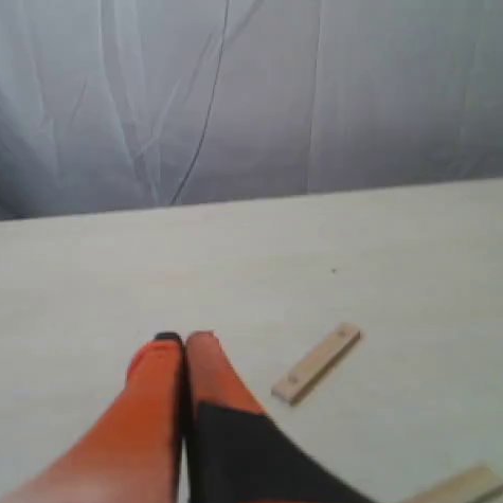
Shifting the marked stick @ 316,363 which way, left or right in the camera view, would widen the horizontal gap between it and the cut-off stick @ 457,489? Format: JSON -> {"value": "left"}
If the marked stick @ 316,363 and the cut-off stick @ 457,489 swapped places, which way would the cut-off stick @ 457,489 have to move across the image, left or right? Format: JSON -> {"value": "left"}
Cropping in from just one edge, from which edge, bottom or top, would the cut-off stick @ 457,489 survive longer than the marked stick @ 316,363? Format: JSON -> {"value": "top"}
